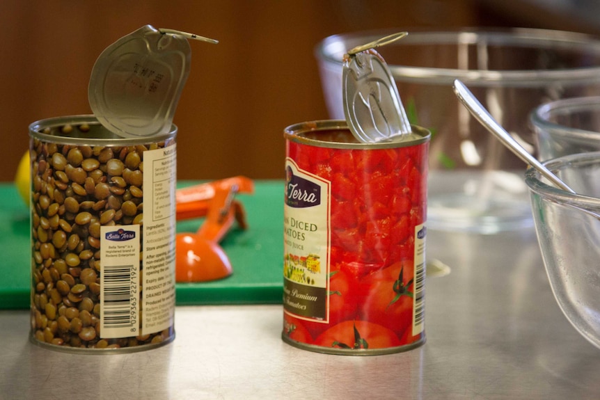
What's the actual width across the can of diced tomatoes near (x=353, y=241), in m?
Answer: 0.070 m, roughly.
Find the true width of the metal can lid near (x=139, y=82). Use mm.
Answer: It's about 58 mm across.
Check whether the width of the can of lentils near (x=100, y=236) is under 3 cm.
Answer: Nope.
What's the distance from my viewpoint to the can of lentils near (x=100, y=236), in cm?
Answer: 64.9 cm from the camera.
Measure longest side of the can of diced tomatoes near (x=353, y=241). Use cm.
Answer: Roughly 11.6 cm at its longest.
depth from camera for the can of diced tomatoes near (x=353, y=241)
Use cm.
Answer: Looks like 65.0 cm.
